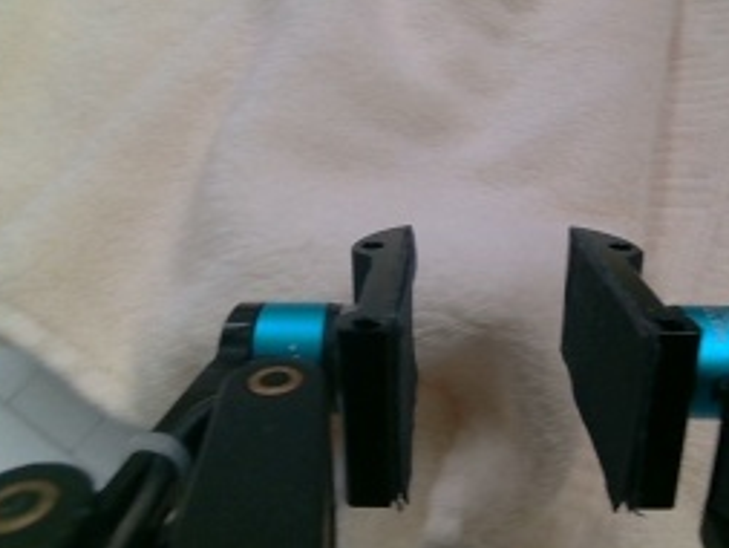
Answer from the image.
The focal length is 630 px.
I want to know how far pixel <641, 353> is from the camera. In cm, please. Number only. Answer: 7.2
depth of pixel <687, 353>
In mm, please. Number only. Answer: 70
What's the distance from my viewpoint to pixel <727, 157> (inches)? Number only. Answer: 7.2
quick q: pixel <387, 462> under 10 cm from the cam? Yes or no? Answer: Yes.
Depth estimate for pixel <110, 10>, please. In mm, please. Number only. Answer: 260
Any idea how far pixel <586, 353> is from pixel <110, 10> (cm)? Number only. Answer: 24.6
